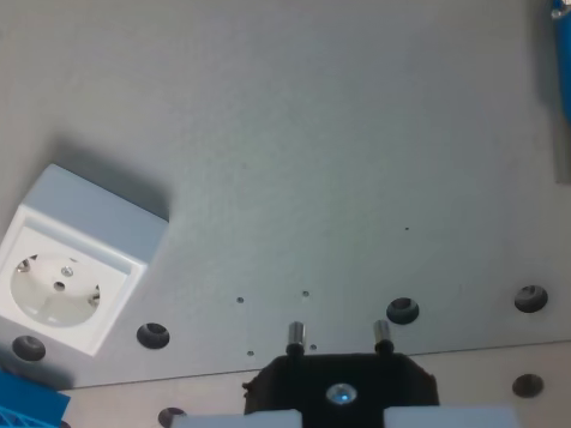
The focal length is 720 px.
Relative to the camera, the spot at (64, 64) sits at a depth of 34.7 cm.
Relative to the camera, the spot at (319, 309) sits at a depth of 40.1 cm.
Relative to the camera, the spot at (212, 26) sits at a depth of 33.7 cm.
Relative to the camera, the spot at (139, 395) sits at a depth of 43.0 cm.
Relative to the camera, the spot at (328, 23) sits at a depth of 33.4 cm.
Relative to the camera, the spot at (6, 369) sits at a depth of 42.5 cm.
